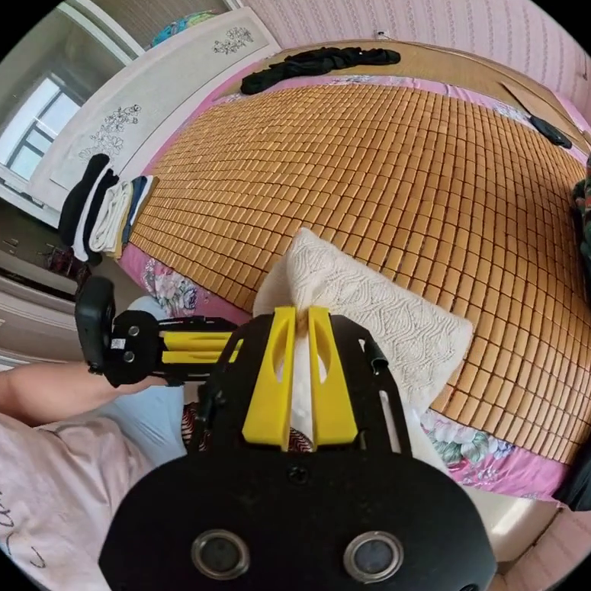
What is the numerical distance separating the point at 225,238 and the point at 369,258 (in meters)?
0.32

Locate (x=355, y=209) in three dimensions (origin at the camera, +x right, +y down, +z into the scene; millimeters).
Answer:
(112, -163, 378)

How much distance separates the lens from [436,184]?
1.104 feet

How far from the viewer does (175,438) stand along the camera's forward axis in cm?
33.3

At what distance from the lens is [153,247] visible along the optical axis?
0.59 metres

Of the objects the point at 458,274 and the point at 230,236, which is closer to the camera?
the point at 458,274

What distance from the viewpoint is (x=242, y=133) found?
2.033ft

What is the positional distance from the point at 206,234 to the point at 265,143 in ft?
1.07

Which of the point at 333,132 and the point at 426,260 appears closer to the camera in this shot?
the point at 426,260

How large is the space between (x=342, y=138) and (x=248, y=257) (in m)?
0.39

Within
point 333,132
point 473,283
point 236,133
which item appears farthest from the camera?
point 236,133

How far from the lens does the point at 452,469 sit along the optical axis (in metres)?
0.20

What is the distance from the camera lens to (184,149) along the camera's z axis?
774 millimetres

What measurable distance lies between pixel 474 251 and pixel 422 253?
9.5 centimetres

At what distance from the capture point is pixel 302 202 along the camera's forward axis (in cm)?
42.6

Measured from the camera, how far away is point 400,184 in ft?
1.19

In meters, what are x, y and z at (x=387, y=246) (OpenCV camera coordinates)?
(0.152, -0.083, 0.335)

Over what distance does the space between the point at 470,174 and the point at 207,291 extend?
2.036 feet

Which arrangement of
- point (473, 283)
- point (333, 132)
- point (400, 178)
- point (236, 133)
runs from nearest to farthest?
point (473, 283)
point (400, 178)
point (333, 132)
point (236, 133)

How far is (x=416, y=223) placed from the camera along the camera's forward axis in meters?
0.33

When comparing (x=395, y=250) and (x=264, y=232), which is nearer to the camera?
(x=395, y=250)

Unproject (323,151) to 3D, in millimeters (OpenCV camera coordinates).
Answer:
(68, -354, 459)

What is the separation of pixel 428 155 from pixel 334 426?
1.775 feet
